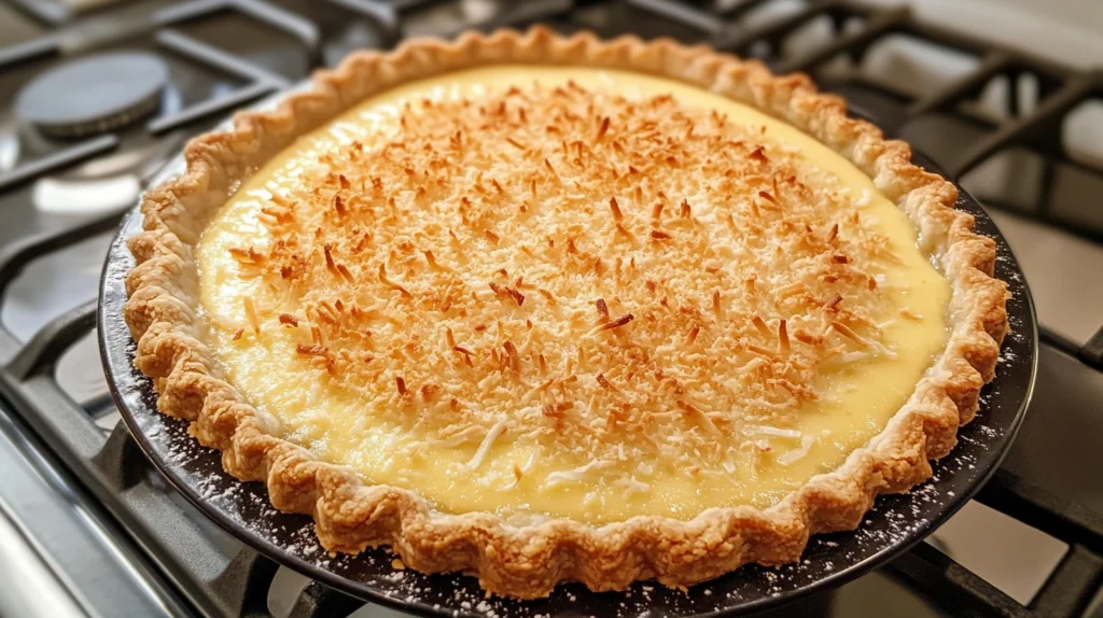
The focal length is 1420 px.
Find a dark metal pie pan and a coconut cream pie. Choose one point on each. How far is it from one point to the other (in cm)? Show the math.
Dark metal pie pan: at (575, 600), depth ~ 37.3 cm
Coconut cream pie: at (562, 306), depth ~ 44.1 cm
Offset across the image ~ 7.7 cm
Depth offset = 44.1 - 37.3 = 6.8 cm
Distance = sqrt(offset across the image**2 + depth offset**2) = sqrt(7.7**2 + 6.8**2) = 10.3 cm
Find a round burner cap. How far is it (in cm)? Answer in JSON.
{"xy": [93, 94], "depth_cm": 62.3}
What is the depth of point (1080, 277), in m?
0.548
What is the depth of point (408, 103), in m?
0.543
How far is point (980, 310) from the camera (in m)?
0.434
